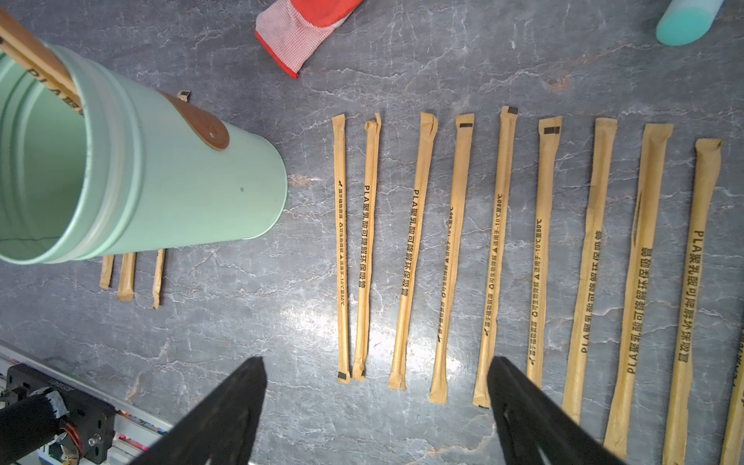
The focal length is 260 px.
Does reaching the mint-green cup at 114,181 mean moving the hand left or right?
Answer:
left
From this vantage point, how far off is the mint-green cup at 114,181, in cm? Just the number.
Answer:
13
